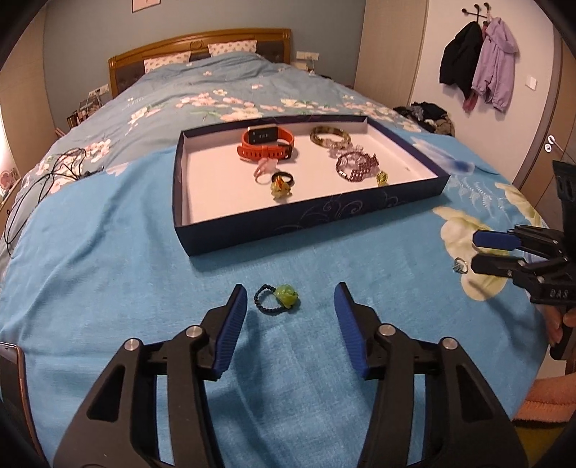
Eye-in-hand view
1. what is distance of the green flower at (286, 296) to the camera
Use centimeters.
It's roughly 13.1 centimeters from the lens.
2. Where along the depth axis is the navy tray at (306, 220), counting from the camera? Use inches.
I'd say 6.8 inches.
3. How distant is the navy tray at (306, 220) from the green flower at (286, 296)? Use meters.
Approximately 0.067 meters.
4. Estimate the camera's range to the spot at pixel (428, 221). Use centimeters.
I'd say 20.2 centimeters.
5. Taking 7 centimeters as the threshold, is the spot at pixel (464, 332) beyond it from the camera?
yes
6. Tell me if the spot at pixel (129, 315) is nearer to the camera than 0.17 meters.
yes
